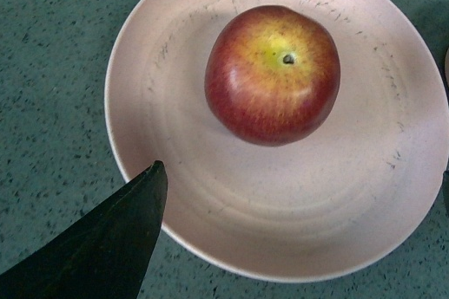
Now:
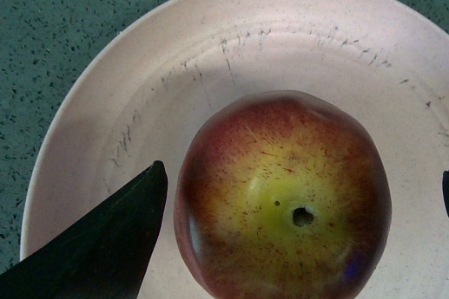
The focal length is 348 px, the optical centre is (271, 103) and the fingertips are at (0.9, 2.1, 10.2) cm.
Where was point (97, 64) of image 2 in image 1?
out of view
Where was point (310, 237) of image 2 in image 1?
[292, 68]
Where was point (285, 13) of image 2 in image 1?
out of view
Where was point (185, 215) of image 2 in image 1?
[218, 61]
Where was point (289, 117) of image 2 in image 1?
[282, 10]
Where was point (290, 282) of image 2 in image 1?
[280, 89]
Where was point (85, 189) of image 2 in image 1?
[137, 76]
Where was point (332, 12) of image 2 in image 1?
out of view
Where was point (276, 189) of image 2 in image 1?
[274, 43]
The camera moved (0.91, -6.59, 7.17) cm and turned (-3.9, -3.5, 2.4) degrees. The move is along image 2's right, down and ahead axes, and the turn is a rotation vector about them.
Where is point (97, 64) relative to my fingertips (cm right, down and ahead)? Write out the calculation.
In image 1: out of view, so can't triangulate
Estimated depth ≈ 15.2 cm
Right of the camera = (x − centre x) × depth ÷ focal length = (97 − 271) × 15.2 ÷ 348 = -7.6 cm
Down from the camera = (y − centre y) × depth ÷ focal length = (64 − 103) × 15.2 ÷ 348 = -1.7 cm
Offset = (right, down, depth) − fingertips = (-7.6, -1.7, 15.2) − (0.9, 2.1, 10.2) = (-8.5, -3.8, 5.0) cm
If I closed now, would that point be between the fingertips? no
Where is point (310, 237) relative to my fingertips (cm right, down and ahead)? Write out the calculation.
In image 1: (292, 68)
Lens distortion: small
With the camera's turn undone = (292, 68) rotated by (3.9, 3.5, -2.4) degrees = (312, 42)
Shift in y = 42 − 237 = -195 px
Pixels from centre = 42 − 103 = -61 px
Depth = (focal length × move down − pixels from centre × move ahead) ÷ shift = (348 × (-6.59) − (-61) × 7.17) ÷ (-195) = (-2293.32 − (-437.37)) ÷ (-195) = -1855.95 ÷ (-195) = 9.5 cm
Right of the camera = (x − centre x) × depth ÷ focal length = (310 − 271) × 9.5 ÷ 348 = 1.1 cm
Down from the camera = (y − centre y) × depth ÷ focal length = (237 − 103) × 9.5 ÷ 348 = 3.7 cm
Offset = (right, down, depth) − fingertips = (1.1, 3.7, 9.5) − (0.9, 2.1, 10.2) = (0.2, 1.6, -0.7) cm
If I closed now, would that point be between the fingertips? yes
